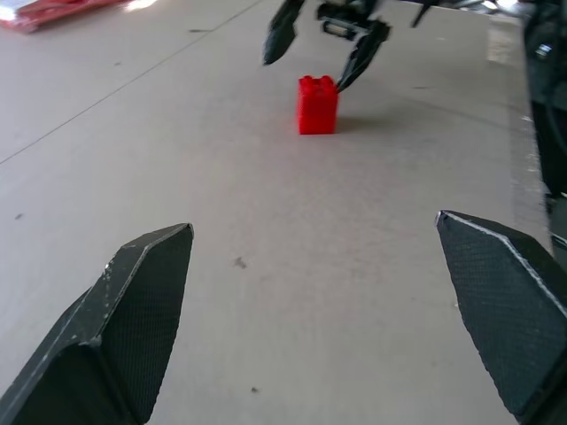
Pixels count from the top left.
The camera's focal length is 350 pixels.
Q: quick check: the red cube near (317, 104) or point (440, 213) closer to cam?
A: Point (440, 213).
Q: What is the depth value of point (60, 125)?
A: Approx. 0.307 m.
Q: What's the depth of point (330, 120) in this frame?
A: Approx. 0.297 m.
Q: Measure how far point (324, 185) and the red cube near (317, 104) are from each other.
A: Approx. 0.073 m.
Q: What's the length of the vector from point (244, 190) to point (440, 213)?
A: Approx. 0.175 m.
